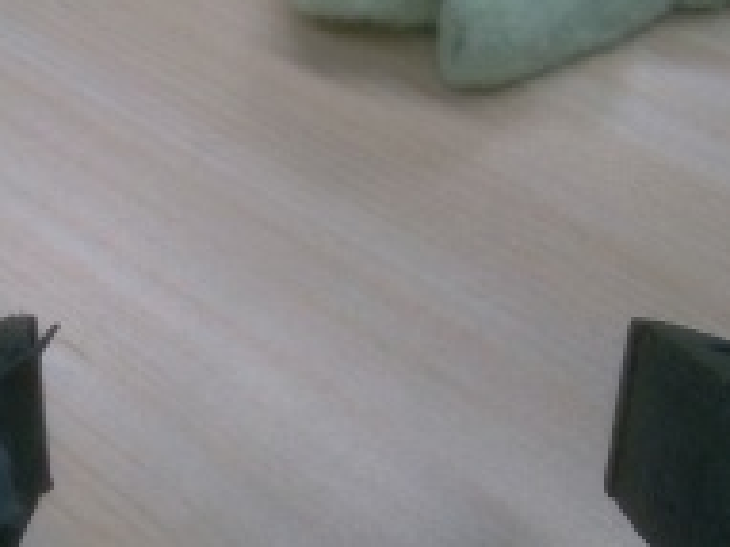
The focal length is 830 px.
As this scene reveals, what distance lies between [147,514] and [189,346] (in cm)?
3.0

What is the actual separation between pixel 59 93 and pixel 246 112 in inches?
1.59

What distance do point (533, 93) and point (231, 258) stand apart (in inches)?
2.86

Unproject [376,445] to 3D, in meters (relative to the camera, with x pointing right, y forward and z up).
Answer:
(0.002, 0.138, -0.028)

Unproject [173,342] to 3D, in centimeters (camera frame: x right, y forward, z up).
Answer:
(-3.4, 14.3, -1.2)

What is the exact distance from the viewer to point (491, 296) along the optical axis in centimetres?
15.3

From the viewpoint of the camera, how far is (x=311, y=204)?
15.9 cm

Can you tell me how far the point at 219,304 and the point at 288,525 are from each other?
41mm

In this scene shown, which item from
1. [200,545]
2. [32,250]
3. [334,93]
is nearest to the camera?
[200,545]

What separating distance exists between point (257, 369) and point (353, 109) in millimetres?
60

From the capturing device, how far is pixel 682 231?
0.539 feet

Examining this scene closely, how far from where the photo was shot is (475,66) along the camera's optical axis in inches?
6.80

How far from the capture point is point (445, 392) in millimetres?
143

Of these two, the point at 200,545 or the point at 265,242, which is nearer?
the point at 200,545

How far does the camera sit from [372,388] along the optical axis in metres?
0.143

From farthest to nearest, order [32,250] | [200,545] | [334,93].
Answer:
[334,93]
[32,250]
[200,545]

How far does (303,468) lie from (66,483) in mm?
39

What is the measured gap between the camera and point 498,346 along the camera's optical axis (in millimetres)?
149

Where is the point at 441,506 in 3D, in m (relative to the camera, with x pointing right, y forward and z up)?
(0.012, 0.134, -0.037)

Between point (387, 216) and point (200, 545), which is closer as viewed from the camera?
point (200, 545)

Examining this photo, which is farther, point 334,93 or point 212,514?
point 334,93

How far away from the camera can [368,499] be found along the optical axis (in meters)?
0.133

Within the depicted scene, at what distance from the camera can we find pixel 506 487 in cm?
13.6
